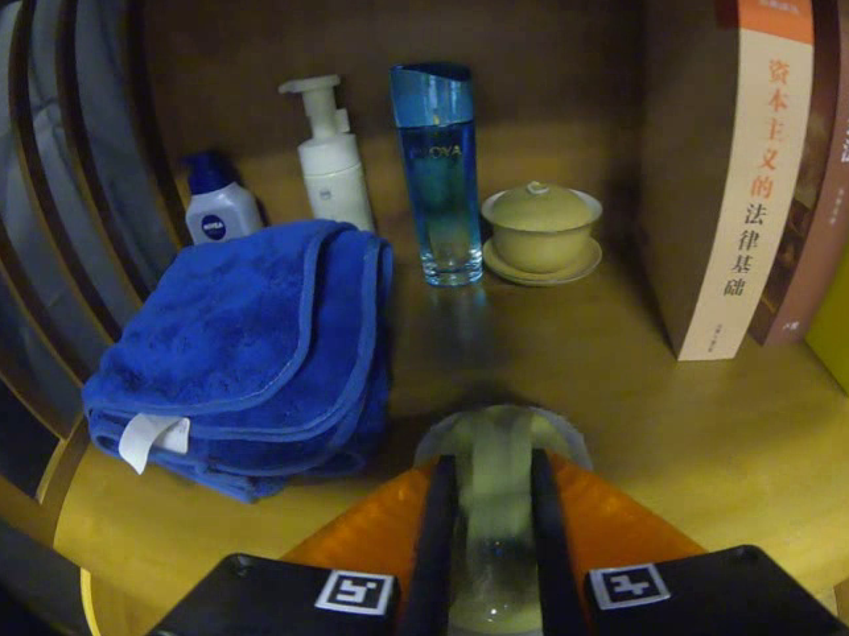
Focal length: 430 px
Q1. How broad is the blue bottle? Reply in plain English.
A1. The span of the blue bottle from edge to edge is 49 millimetres.

